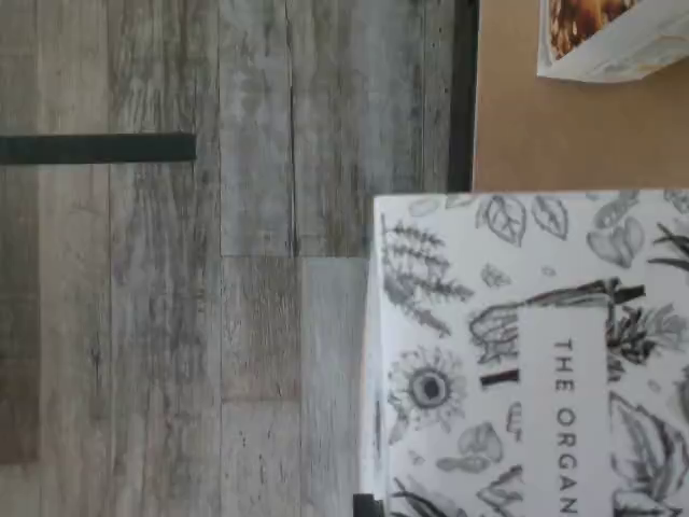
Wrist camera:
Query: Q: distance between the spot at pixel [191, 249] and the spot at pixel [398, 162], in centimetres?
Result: 14.9 cm
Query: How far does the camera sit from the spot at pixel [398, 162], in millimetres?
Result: 429 mm
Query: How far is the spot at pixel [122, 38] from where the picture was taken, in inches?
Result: 16.5 in
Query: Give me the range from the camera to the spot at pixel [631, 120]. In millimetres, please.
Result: 357 mm
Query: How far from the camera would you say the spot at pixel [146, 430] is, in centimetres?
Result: 43.3 cm
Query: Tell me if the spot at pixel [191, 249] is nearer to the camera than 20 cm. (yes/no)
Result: no
